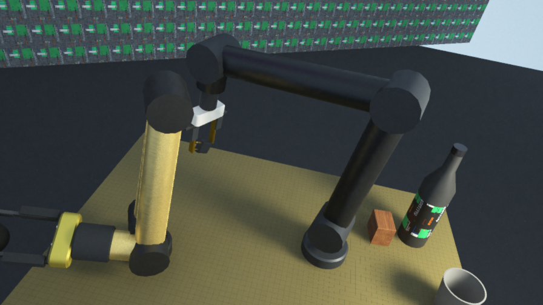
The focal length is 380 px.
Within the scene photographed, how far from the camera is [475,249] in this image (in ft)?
7.192

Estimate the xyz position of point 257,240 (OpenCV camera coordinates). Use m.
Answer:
(-0.033, 0.216, 0.938)

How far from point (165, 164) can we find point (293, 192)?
49.7 centimetres

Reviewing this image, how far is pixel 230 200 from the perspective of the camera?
1034mm

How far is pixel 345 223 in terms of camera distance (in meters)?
0.833

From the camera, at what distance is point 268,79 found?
738 mm

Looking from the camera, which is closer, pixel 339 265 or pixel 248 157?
pixel 339 265

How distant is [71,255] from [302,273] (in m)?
0.482

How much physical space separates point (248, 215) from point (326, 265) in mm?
240

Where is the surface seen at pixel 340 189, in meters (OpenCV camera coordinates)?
(0.143, 0.077, 0.790)

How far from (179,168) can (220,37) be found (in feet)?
1.469

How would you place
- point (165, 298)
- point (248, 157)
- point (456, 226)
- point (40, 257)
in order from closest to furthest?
point (40, 257) < point (165, 298) < point (248, 157) < point (456, 226)

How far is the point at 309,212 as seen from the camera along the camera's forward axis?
104.1cm

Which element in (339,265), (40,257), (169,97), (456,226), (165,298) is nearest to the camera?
(169,97)

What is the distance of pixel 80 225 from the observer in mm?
735

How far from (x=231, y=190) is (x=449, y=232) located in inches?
24.23

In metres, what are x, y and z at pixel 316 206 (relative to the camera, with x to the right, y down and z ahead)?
(0.124, 0.151, 1.064)

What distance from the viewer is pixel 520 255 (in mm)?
2202

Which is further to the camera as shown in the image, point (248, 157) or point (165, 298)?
point (248, 157)

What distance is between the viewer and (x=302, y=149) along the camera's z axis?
8.950 ft

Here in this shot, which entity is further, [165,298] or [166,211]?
[165,298]

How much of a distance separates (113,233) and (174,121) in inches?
11.01

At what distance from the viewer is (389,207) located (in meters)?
1.105
